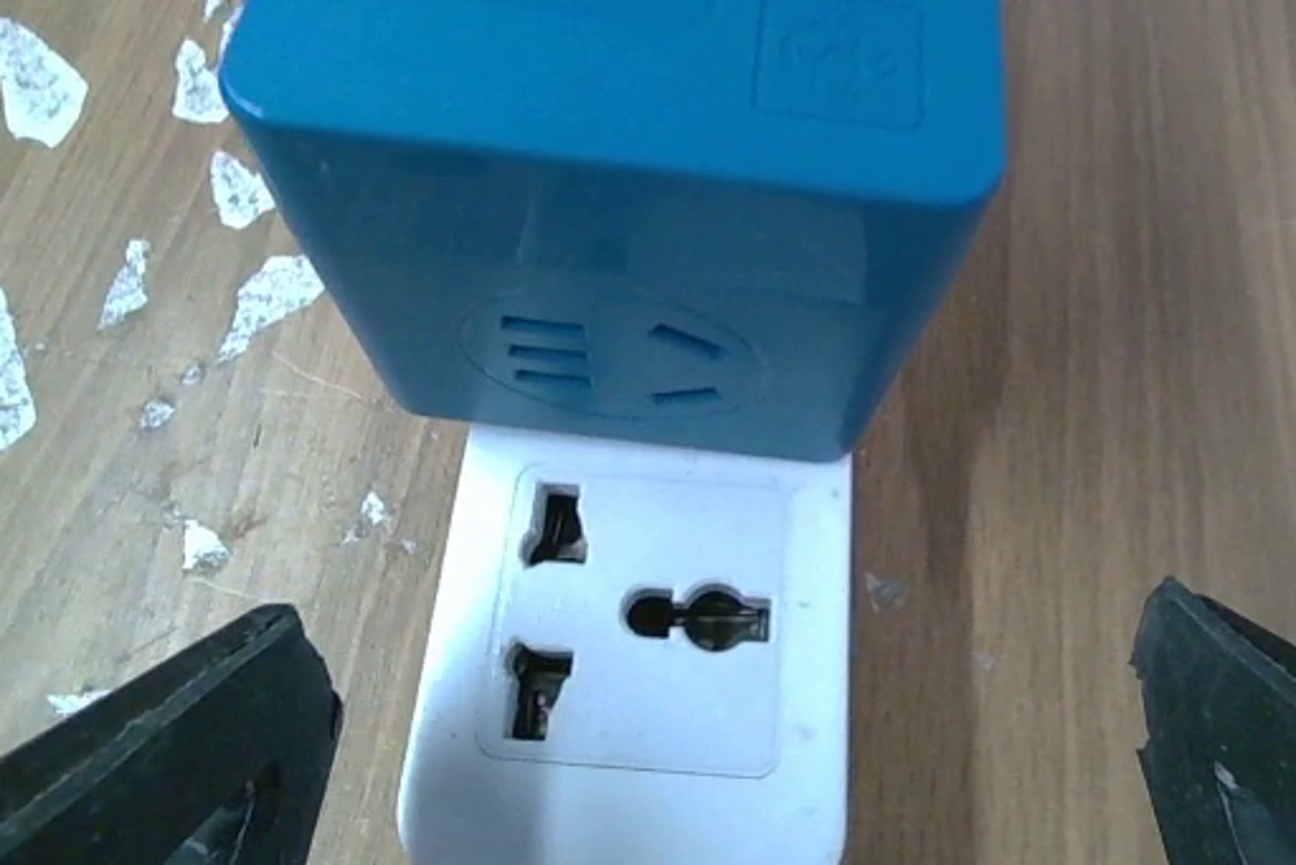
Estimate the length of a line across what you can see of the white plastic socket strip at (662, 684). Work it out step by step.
Physical size: about 4.8 cm
Edge pixels: (423, 663), (845, 701)
Size in the image = sqrt((845 - 423)^2 + (701 - 663)^2) = 424 px
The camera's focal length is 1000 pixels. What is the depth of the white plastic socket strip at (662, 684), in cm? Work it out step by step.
Distance from the camera = focal length * physical size / size in the image = 1000 * 4.8 / 424 = 11.3 cm
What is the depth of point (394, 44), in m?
0.074
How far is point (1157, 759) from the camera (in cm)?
9.0
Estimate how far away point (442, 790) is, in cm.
10.6
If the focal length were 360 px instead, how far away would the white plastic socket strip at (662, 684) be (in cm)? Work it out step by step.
Distance from the camera = focal length * physical size / size in the image = 360 * 4.8 / 424 = 4.1 cm
